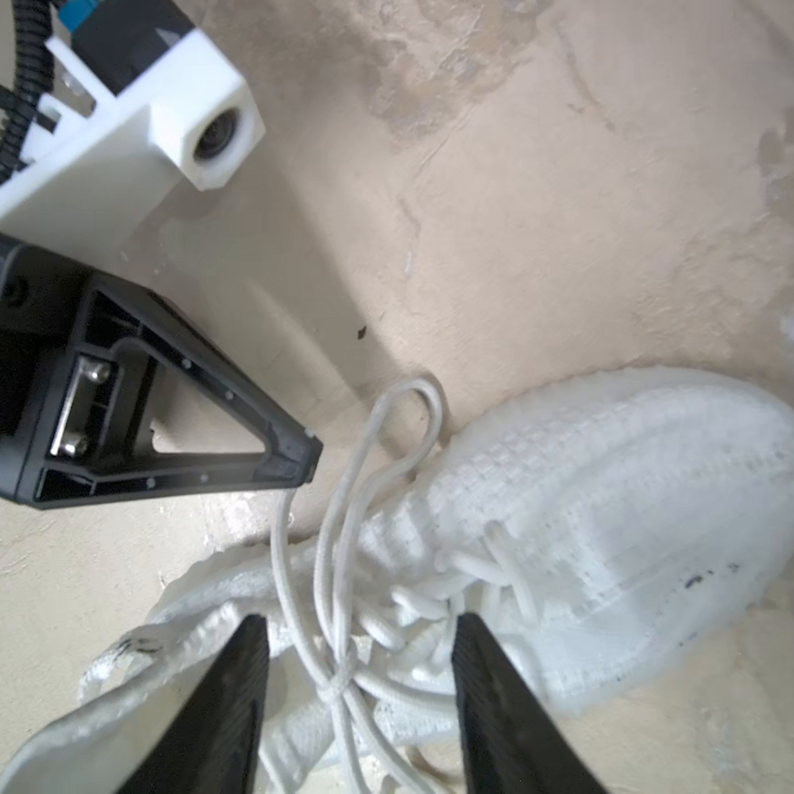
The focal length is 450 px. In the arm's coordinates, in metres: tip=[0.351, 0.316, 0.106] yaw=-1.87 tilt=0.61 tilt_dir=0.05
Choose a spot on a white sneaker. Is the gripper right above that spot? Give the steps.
White sneaker: pixel (603, 519)
Where the gripper would land: (386, 588)
Error right in the picture ~ 0.065 m
Error up in the picture ~ 0.018 m
Picture right, in the arm's axes = (cos(yaw), sin(yaw)) = (cos(-1.87), sin(-1.87)) = (-0.295, -0.956)
Picture up, in the arm's axes = (-sin(yaw), cos(yaw)) = (0.956, -0.295)
Move = error right * picture right + error up * picture up = 0.065 * (-0.295, -0.956) + 0.018 * (0.956, -0.295) = (-0.002, -0.067) m
Goal = tip + move = (0.351, 0.316) + (-0.002, -0.067) = (0.349, 0.249) m
Length of the move = sqrt((-0.002)**2 + (-0.067)**2) = 0.067 m
Lined up (within 0.02 m)? 0.067 >= 0.02, so no
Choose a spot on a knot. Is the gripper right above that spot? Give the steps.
Knot: pixel (330, 693)
Where the gripper would land: (386, 588)
Error right in the picture ~ -0.012 m
Error up in the picture ~ -0.020 m
Picture right, in the arm's axes = (cos(yaw), sin(yaw)) = (cos(-1.87), sin(-1.87)) = (-0.295, -0.956)
Picture up, in the arm's axes = (-sin(yaw), cos(yaw)) = (0.956, -0.295)
Move = error right * picture right + error up * picture up = -0.012 * (-0.295, -0.956) + (-0.020) * (0.956, -0.295) = (-0.016, 0.017) m
Goal = tip + move = (0.351, 0.316) + (-0.016, 0.017) = (0.335, 0.333) m
Length of the move = sqrt((-0.016)**2 + 0.017**2) = 0.023 m
Lined up (within 0.02 m)? 0.023 >= 0.02, so no
